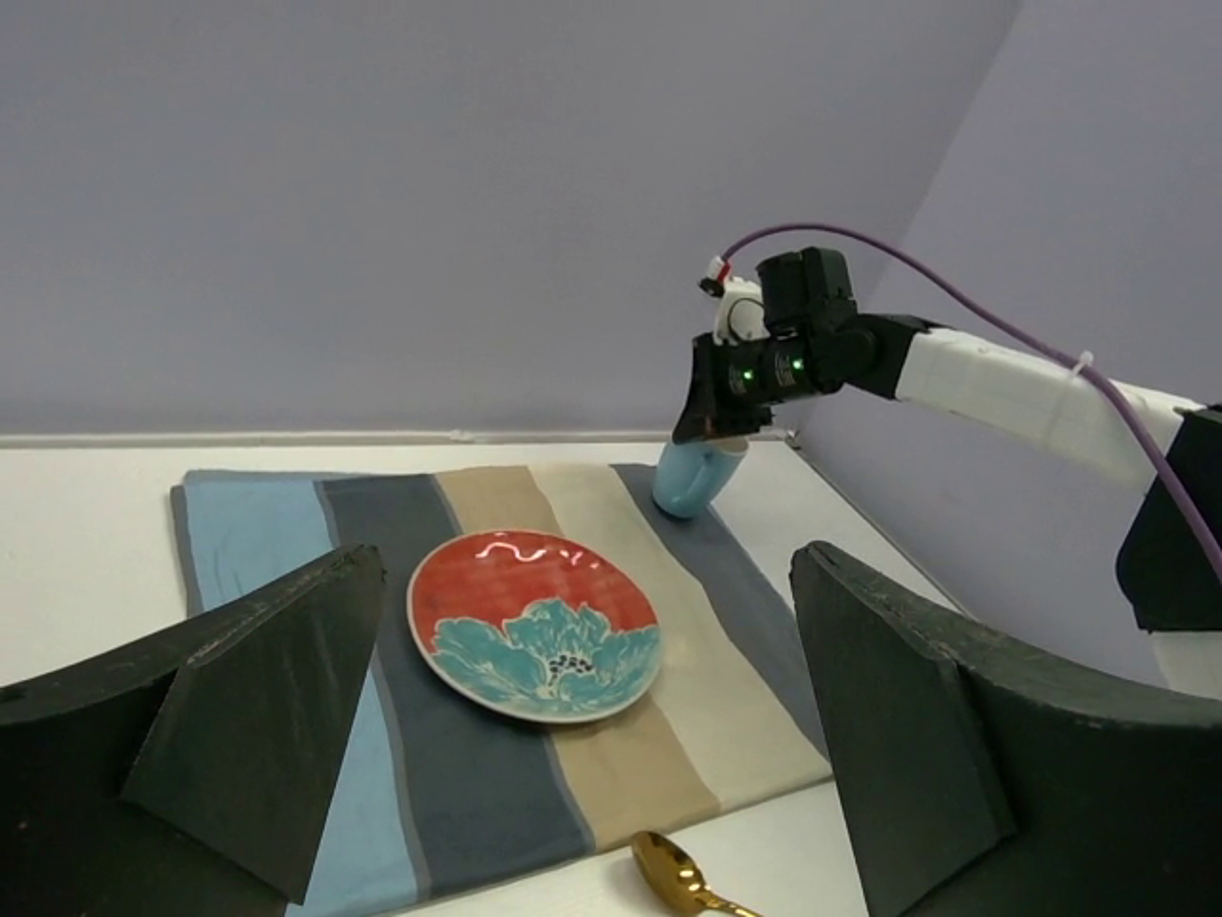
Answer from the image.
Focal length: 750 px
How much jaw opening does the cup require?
I'd say 84 millimetres.
